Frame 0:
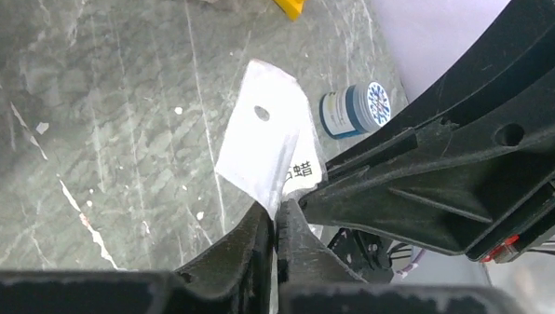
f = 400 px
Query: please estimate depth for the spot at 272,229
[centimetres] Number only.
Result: 11.4
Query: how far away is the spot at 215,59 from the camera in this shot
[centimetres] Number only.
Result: 40.4
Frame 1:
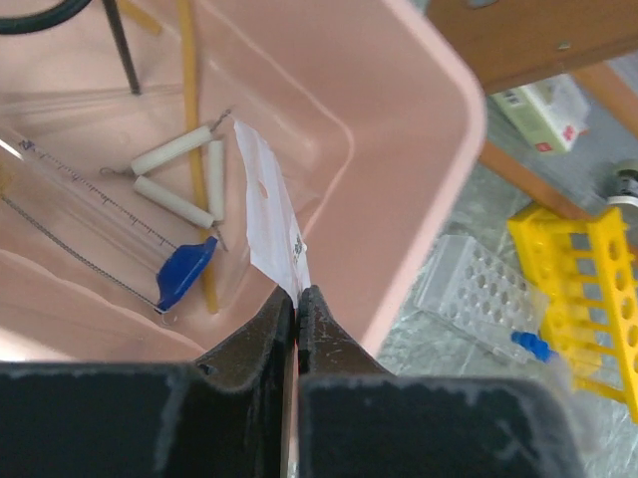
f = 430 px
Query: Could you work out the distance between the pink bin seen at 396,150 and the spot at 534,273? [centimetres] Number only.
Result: 28.0
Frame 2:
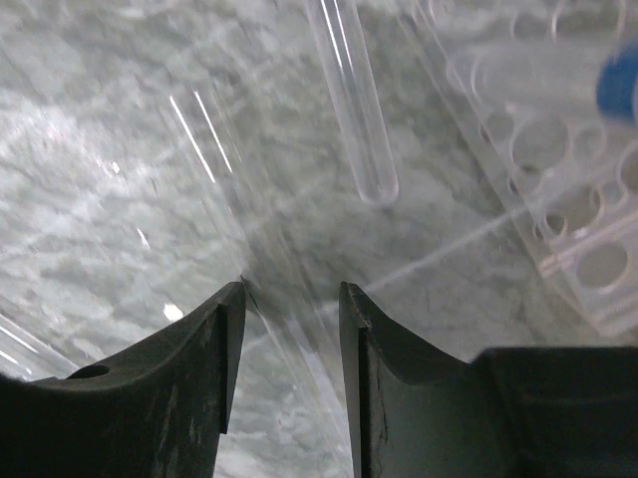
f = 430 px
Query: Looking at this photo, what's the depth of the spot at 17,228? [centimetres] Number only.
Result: 14.1
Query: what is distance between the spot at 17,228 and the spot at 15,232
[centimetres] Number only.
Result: 0.2
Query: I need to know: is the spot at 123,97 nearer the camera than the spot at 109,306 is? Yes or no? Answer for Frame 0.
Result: No
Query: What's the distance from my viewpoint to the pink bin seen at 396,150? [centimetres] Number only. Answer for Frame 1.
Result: 26.9
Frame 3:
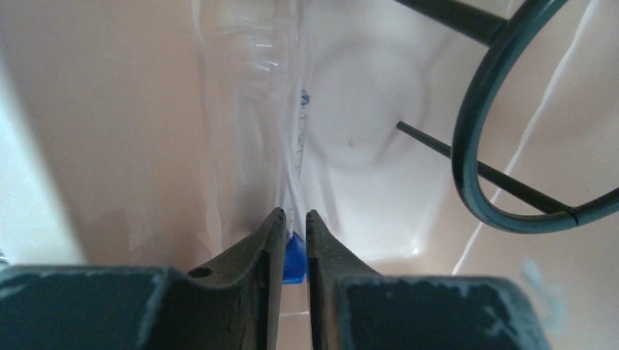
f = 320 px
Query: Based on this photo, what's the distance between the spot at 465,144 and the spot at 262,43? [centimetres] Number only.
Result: 12.8
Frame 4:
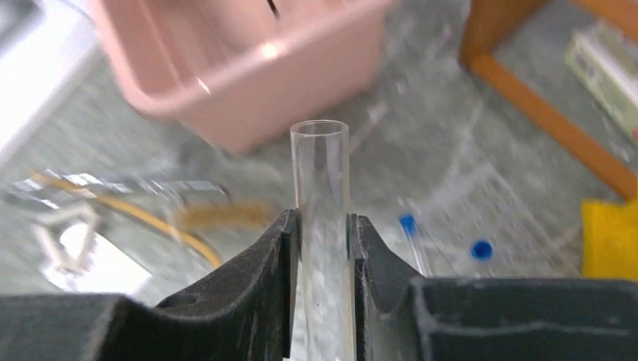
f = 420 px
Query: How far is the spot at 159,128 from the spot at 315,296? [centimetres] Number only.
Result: 35.0
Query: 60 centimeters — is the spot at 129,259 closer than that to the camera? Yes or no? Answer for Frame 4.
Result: Yes
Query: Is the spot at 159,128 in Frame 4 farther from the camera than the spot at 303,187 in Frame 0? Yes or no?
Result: Yes
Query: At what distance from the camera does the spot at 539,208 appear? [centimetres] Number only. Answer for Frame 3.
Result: 10.7
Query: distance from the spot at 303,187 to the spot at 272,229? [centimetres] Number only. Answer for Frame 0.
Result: 3.5
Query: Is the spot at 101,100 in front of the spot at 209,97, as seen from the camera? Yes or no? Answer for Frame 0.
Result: Yes
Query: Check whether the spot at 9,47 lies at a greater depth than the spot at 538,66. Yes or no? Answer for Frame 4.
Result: Yes
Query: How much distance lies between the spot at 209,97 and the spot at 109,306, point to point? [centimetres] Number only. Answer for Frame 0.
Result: 36.6
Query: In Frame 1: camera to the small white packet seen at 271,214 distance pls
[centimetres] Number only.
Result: 13.8
